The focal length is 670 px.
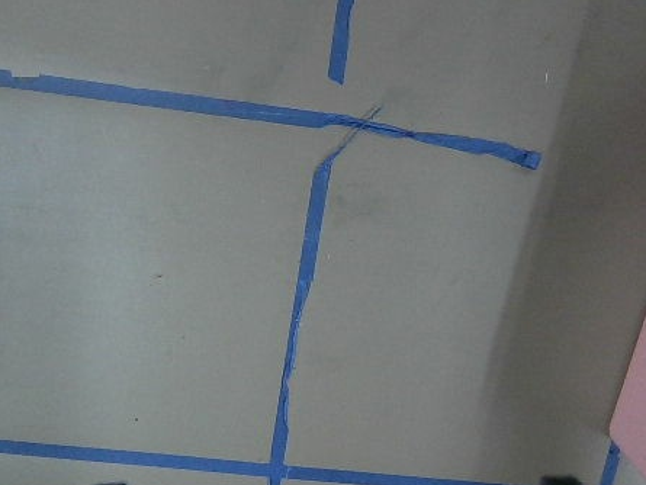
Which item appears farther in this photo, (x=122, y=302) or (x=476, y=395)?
(x=476, y=395)

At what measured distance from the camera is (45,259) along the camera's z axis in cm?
40.5

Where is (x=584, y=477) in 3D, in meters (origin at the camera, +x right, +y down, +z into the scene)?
(0.183, 0.165, 0.482)

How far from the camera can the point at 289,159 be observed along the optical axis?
41.1 centimetres

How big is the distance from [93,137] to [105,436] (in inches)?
7.65

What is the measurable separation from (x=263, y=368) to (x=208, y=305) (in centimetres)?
5.5

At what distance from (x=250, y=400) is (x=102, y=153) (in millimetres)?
183

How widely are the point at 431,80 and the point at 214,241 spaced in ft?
0.539

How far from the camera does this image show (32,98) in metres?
0.385

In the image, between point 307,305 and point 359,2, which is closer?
point 359,2

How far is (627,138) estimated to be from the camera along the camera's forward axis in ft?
1.426

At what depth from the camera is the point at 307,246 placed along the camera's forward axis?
0.423m

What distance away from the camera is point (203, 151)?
404 millimetres

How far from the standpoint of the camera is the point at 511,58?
1.362 ft

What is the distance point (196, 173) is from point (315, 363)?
14.5cm

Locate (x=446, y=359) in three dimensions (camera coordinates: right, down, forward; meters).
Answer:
(0.081, 0.077, 0.451)

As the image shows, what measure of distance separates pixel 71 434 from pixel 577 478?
34.8 cm

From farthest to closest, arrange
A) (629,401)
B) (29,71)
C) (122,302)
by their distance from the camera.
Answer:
(629,401), (122,302), (29,71)

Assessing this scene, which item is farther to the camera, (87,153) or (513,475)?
(513,475)

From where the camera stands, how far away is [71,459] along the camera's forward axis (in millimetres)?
433

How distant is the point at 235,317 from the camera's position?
0.427 m

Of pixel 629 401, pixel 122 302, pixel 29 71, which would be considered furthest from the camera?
pixel 629 401

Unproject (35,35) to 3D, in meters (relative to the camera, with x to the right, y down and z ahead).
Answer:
(-0.165, -0.119, 0.378)
